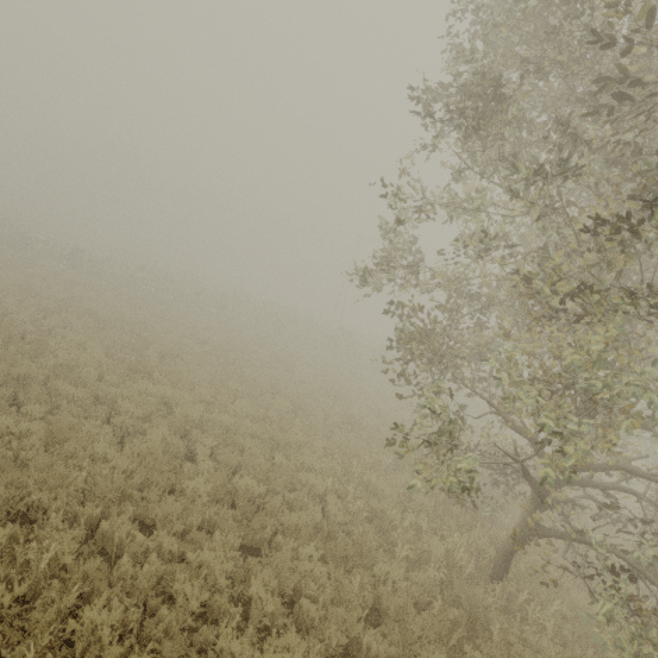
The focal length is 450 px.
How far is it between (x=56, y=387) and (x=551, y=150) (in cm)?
1017

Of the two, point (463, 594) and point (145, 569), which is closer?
point (145, 569)

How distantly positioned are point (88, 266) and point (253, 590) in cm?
2803

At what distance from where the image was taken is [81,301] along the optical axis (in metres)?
18.9

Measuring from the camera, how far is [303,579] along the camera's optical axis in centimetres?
678

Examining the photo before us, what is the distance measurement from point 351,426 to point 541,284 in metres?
10.7

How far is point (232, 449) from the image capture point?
10.3 metres

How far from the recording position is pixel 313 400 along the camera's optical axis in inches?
730

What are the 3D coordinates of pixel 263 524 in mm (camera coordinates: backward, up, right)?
(-7408, -3190, -1106)

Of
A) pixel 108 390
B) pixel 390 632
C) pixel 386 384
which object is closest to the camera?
pixel 390 632

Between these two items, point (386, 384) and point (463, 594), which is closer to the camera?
point (463, 594)

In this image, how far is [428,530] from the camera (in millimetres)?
9646

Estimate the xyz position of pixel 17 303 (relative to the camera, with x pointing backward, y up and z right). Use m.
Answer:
(-15.79, 0.94, -11.72)

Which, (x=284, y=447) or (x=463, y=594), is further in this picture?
(x=284, y=447)

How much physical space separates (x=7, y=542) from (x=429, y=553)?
23.0ft

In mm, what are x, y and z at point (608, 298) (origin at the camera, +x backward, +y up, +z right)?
(-4490, 304, 2627)

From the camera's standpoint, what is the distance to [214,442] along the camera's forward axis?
33.6 ft

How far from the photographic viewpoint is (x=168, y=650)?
475 centimetres

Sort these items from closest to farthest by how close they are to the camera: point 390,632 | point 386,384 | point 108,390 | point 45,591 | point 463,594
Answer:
point 45,591, point 390,632, point 463,594, point 108,390, point 386,384

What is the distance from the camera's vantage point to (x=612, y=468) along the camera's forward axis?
790 cm
